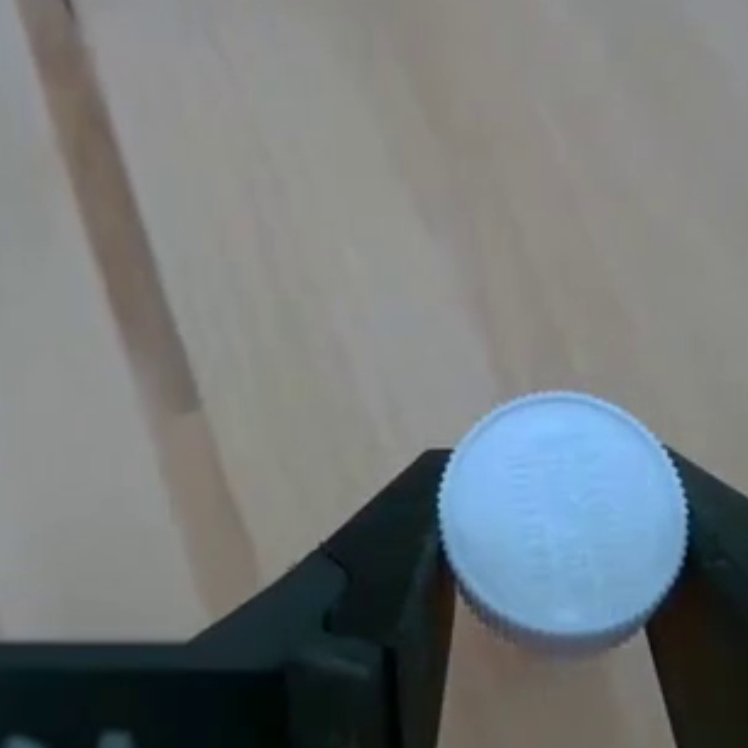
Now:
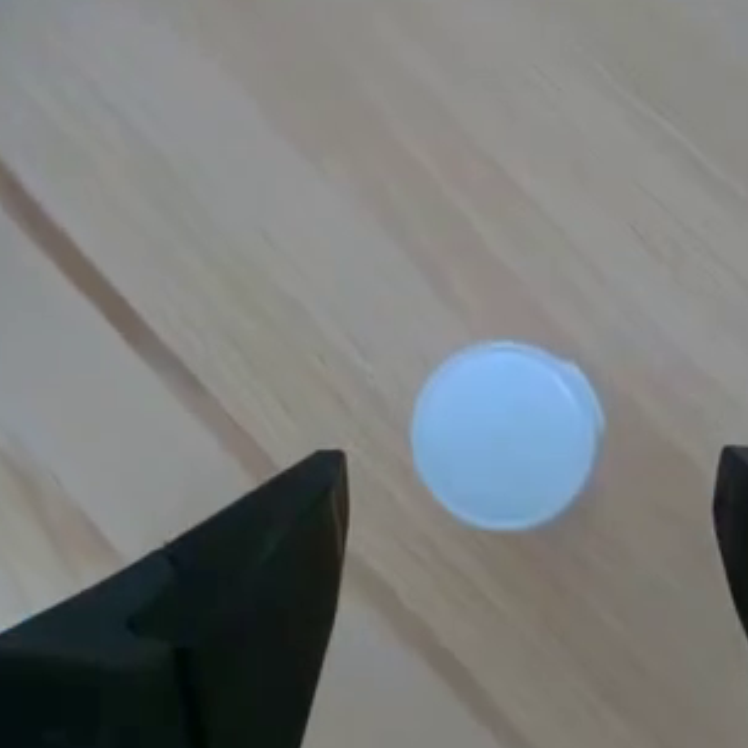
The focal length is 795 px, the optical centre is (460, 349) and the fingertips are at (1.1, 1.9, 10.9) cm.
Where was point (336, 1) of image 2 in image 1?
[506, 76]
